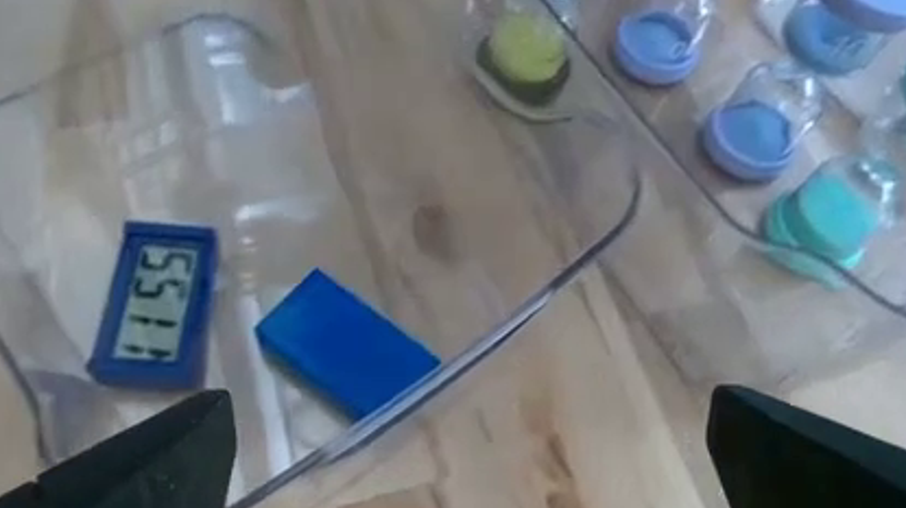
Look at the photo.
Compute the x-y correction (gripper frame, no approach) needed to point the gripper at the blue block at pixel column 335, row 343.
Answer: Left: 0.041m, then down: 0.051m
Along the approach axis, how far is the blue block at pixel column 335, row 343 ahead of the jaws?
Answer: 0.136m
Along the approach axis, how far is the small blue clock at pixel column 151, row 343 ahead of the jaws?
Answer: 0.132m
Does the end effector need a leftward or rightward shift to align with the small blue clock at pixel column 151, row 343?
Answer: Left
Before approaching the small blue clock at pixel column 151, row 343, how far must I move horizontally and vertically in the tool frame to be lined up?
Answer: Left: 0.106m, then down: 0.049m
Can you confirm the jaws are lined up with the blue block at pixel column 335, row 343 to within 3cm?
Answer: No
